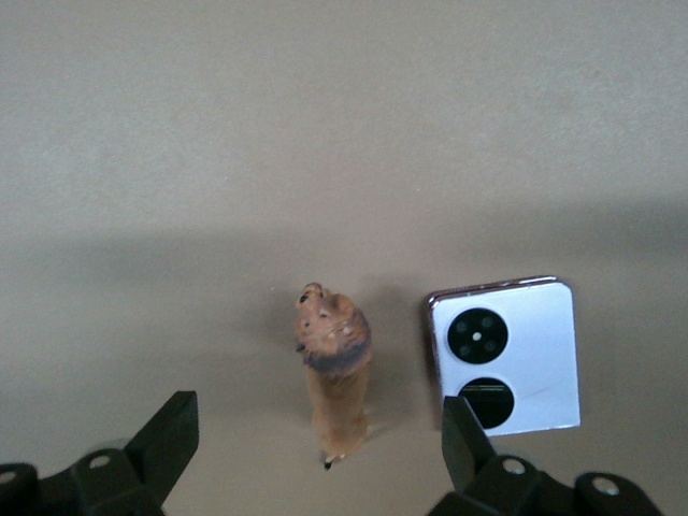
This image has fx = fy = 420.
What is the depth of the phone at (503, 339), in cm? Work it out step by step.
Actual span ≈ 8.4 cm
Endpoints: (497, 283), (514, 432)
Span in pixels = sqrt((514 - 497)^2 + (432 - 283)^2) = 150 px
Distance = focal length * actual span / span in pixels = 420 * 8.4 / 150 = 23.5 cm
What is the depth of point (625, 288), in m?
0.226
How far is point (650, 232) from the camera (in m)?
0.220
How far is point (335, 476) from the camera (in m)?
0.259
